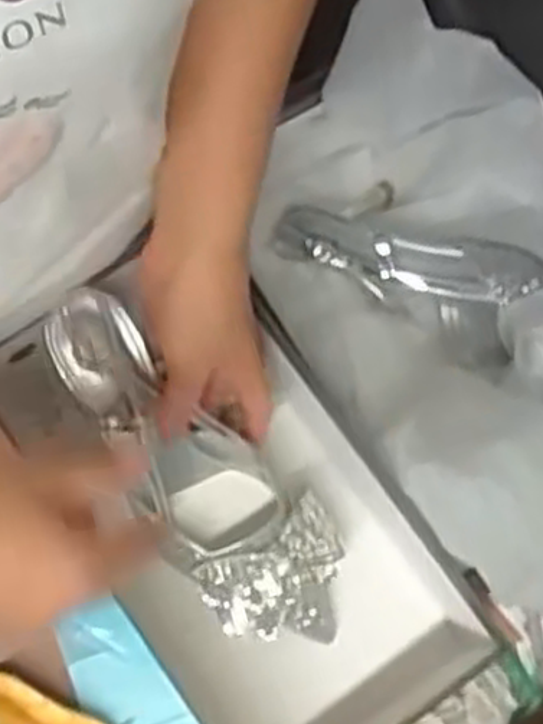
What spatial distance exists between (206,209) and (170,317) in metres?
0.060

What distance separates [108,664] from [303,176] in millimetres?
336

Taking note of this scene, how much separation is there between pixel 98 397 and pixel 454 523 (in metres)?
0.206

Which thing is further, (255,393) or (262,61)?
(255,393)

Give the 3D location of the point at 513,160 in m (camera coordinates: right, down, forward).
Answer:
(0.134, -0.112, 0.607)

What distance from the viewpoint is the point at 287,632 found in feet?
2.001

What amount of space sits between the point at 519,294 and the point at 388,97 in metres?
0.145

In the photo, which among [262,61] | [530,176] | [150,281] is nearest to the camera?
[262,61]

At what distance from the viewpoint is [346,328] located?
0.635m

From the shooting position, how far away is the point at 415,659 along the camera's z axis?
0.619m

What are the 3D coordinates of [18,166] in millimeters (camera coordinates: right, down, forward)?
(-91, -70, 376)

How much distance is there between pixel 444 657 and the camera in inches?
24.51

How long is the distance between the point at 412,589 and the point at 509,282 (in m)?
0.189

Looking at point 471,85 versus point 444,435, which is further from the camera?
point 471,85

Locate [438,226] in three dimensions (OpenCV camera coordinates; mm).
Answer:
(100, -81, 654)

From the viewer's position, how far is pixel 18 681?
1.946 feet

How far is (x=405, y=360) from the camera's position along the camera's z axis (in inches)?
24.64

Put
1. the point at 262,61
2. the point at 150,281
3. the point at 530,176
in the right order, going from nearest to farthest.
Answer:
the point at 262,61 → the point at 150,281 → the point at 530,176

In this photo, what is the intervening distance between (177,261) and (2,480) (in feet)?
0.548

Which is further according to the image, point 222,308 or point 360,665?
point 360,665

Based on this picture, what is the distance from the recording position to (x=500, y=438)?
20.00 inches

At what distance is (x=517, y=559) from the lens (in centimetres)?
50.2

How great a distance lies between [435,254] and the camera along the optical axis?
24.81 inches
